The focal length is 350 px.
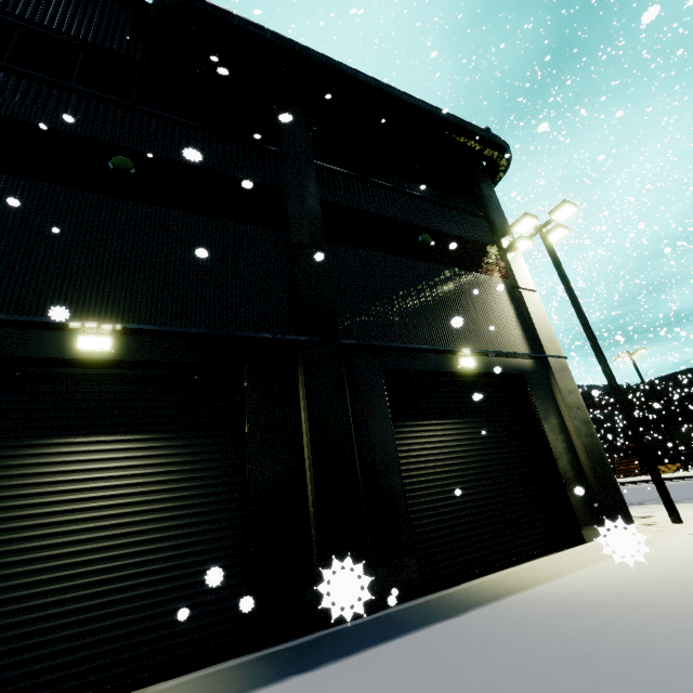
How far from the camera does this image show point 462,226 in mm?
12195

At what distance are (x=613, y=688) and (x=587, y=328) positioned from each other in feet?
34.0

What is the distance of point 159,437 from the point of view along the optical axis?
229 inches

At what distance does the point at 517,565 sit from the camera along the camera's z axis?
25.3 ft

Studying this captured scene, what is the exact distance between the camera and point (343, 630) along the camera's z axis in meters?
5.07

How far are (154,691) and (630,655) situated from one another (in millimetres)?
5187

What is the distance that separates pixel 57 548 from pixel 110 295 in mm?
3937

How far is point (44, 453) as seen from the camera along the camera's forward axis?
5.12 meters

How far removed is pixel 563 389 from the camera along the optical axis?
1036cm

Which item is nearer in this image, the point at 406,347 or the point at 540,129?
the point at 540,129

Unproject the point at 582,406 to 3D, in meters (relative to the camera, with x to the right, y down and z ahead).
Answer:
(7.06, 1.80, 10.39)

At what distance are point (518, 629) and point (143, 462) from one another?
577cm

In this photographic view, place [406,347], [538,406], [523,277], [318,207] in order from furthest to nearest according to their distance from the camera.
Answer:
[523,277]
[538,406]
[318,207]
[406,347]

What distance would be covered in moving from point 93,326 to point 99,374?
0.86m

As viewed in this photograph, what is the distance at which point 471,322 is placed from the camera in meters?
10.2

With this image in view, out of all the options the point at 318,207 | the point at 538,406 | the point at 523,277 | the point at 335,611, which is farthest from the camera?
the point at 523,277

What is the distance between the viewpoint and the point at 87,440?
5.40 meters

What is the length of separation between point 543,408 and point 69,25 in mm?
15603

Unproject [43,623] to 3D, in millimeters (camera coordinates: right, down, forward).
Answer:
(-3862, 3531, 4422)

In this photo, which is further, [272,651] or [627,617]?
[272,651]

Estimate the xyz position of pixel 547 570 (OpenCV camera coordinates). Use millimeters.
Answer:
(3813, 4245, 6578)

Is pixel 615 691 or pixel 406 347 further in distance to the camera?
pixel 406 347

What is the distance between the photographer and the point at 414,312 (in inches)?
366
